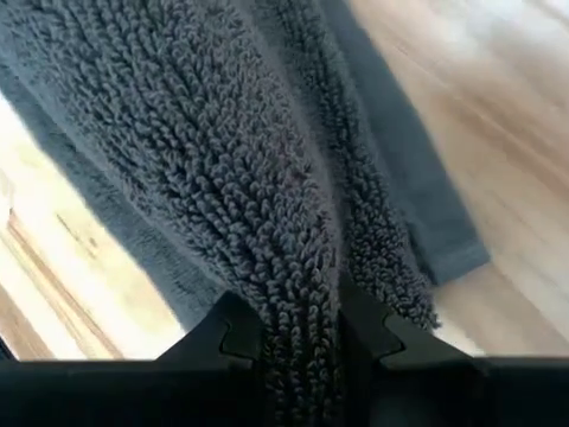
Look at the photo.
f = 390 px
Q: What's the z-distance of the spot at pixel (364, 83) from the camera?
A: approximately 12.6cm
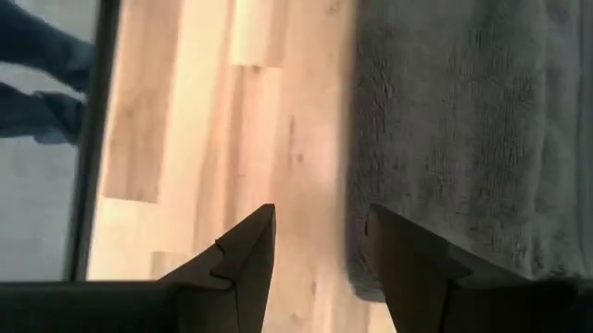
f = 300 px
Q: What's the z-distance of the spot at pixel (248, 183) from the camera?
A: approximately 23.7cm
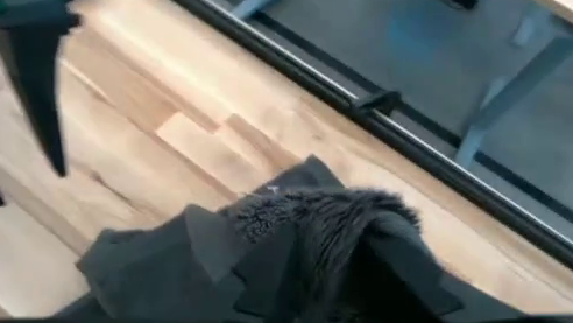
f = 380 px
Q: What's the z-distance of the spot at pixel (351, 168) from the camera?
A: approximately 47.6cm
